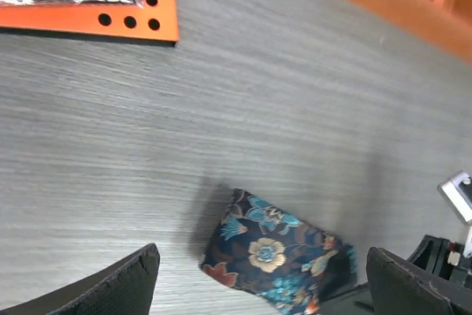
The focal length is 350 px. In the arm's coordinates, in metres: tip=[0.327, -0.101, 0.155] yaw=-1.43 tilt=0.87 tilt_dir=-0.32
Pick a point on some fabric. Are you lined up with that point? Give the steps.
Fabric: at (264, 253)
Going straight down, the gripper lands at: (183, 209)
Offset right in the image ≈ 0.043 m
Offset up in the image ≈ -0.027 m
Image right, in the arm's axes = (cos(yaw), sin(yaw)) = (cos(-1.43), sin(-1.43)) = (0.140, -0.990)
Image up, in the arm's axes = (-sin(yaw), cos(yaw)) = (0.990, 0.140)
Move = offset right * image right + offset up * image up = 0.043 * (0.140, -0.990) + (-0.027) * (0.990, 0.140) = (-0.021, -0.046) m
Goal = tip + move = (0.327, -0.101) + (-0.021, -0.046) = (0.306, -0.147) m
Distance to move = sqrt((-0.021)^2 + (-0.046)^2) = 0.051 m
Lined up (within 0.02 m)? 0.051 >= 0.02, so no
